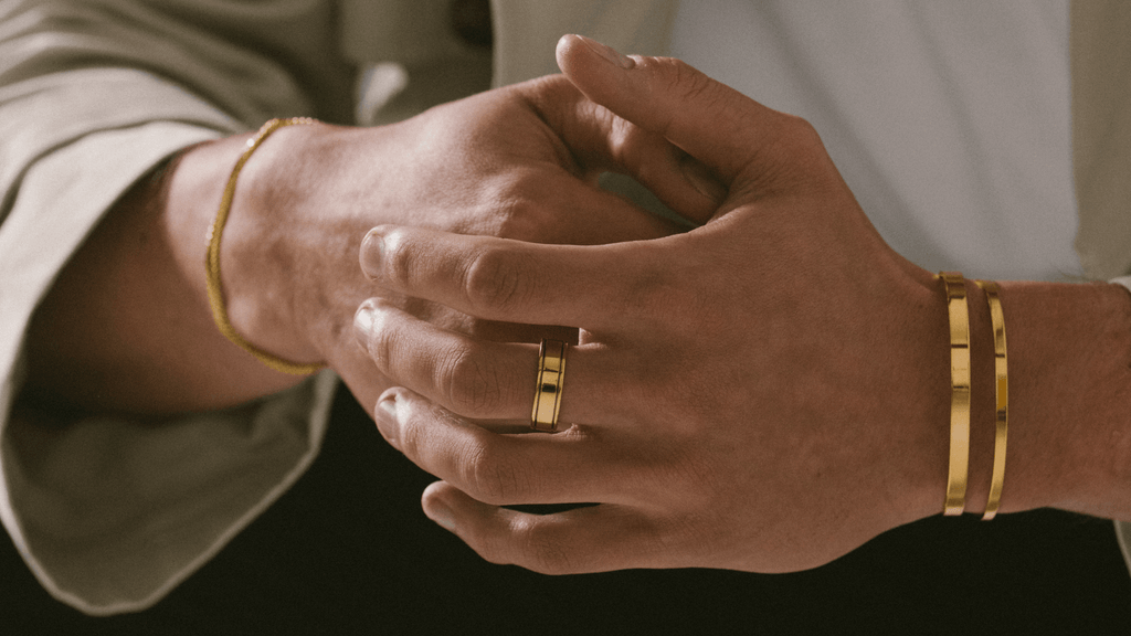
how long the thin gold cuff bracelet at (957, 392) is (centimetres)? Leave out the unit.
6.2
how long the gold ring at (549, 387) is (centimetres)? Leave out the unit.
2.2
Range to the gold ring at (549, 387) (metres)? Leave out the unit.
0.205
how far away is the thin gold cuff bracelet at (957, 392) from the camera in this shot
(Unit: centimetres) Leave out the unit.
21.3
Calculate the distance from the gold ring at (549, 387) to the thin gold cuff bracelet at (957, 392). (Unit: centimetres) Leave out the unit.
10.3
